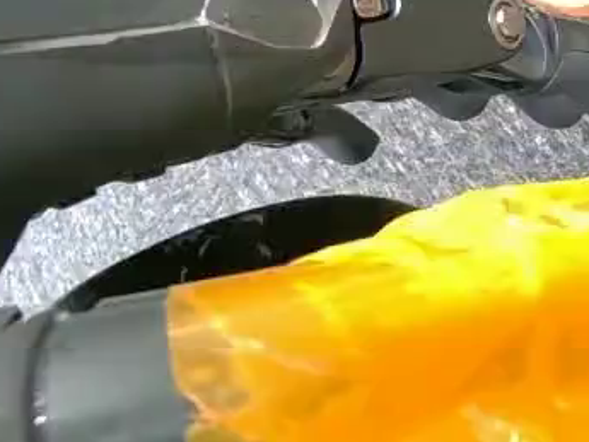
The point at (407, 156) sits 77.7 centimeters from the camera.
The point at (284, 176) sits 88.4 centimeters from the camera.
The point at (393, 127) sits 79.4 centimeters from the camera.
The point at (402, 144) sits 78.3 centimeters from the camera.
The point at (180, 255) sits 13.7 centimeters from the camera.
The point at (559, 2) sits 61.7 centimeters from the camera.
